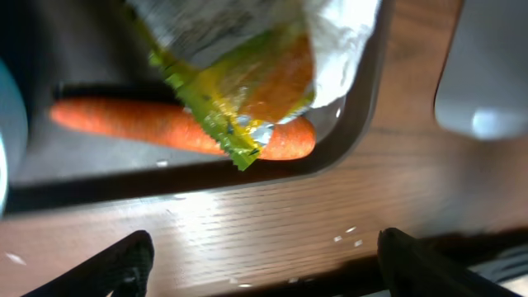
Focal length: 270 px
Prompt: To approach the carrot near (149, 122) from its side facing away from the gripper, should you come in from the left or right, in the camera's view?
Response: left

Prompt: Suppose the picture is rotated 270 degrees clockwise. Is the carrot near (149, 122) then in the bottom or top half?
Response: bottom

